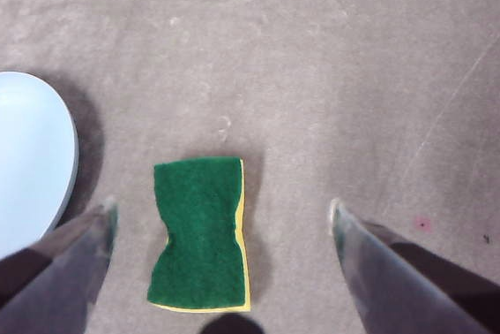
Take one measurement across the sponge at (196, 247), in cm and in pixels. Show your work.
Real size: about 10.0 cm
Edge pixels: (193, 159), (199, 312)
Size in the image = sqrt((199 - 193)^2 + (312 - 159)^2) = 153 px
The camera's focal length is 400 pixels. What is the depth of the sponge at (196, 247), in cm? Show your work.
Depth = focal length * real size / size in the image = 400 * 10.0 / 153 = 26.1 cm
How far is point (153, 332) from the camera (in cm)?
28.6
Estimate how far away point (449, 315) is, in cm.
7.6
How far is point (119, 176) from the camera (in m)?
0.339
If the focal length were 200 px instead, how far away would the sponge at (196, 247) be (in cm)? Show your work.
Depth = focal length * real size / size in the image = 200 * 10.0 / 153 = 13.1 cm
